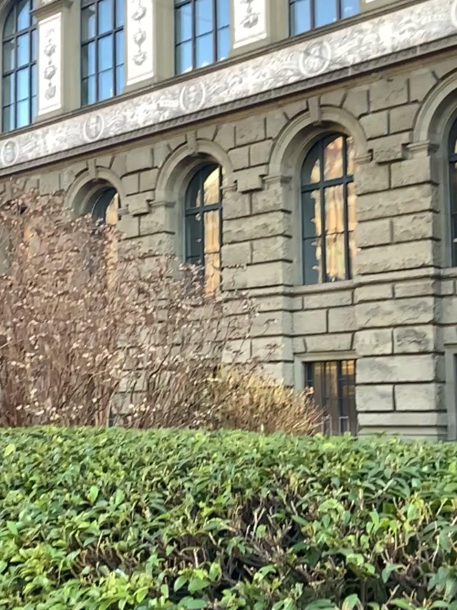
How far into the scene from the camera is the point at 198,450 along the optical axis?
13.1 feet

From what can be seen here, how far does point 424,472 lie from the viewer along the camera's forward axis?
128 inches

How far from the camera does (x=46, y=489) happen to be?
386 cm

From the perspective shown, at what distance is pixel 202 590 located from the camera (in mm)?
2829

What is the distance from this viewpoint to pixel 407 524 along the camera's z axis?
279cm

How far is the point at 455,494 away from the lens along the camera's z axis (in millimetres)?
3017

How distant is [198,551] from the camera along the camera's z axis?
10.0 ft

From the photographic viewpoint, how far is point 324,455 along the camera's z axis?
12.2 ft
